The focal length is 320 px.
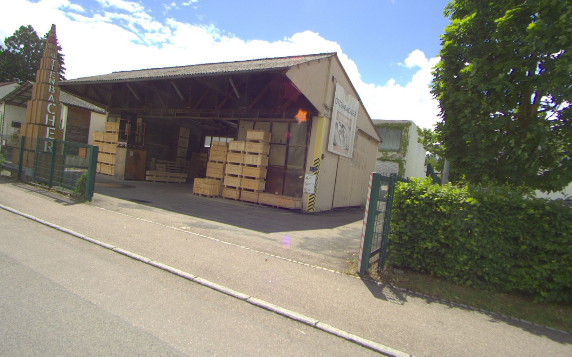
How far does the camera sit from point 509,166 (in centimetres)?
697

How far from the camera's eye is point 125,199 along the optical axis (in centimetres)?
1168

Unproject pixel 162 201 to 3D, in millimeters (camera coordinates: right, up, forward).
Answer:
(-4915, -887, 12539)

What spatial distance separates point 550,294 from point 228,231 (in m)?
6.32

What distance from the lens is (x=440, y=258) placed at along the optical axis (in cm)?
554

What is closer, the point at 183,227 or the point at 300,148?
the point at 183,227

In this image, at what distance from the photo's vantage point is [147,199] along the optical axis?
1244 cm

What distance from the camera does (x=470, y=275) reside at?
216 inches

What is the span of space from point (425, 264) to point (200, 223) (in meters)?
5.71

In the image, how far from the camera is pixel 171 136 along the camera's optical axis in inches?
1141

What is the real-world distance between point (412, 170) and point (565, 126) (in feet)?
128

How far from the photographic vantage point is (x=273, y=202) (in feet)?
49.8

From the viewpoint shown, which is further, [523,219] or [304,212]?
[304,212]

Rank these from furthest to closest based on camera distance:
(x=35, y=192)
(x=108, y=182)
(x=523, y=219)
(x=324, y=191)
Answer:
(x=108, y=182) → (x=324, y=191) → (x=35, y=192) → (x=523, y=219)

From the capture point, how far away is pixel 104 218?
7.85 metres

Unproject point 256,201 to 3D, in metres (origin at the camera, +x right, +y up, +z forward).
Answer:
(-1.47, -1.11, 15.58)

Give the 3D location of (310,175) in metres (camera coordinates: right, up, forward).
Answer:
(1.16, 0.15, 15.04)

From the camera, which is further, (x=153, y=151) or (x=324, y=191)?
(x=153, y=151)

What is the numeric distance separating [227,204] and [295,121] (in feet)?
16.6

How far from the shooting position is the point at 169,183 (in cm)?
2270

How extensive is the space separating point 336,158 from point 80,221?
1218 cm

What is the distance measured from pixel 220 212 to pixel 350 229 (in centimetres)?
468

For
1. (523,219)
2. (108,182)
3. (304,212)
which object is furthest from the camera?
(108,182)
